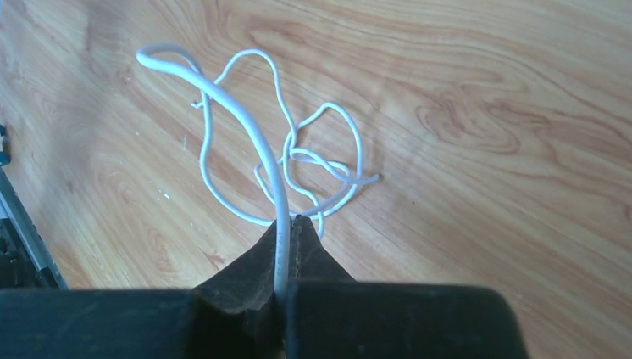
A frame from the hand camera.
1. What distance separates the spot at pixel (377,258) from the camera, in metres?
roughly 0.187 metres
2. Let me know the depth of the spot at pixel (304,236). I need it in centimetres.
roughly 11.5 centimetres
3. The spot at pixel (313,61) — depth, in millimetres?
roughly 206 millimetres
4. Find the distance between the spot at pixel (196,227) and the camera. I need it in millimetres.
roughly 275 millimetres
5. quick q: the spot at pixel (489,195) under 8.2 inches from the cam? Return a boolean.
true
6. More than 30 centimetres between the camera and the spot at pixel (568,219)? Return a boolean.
false
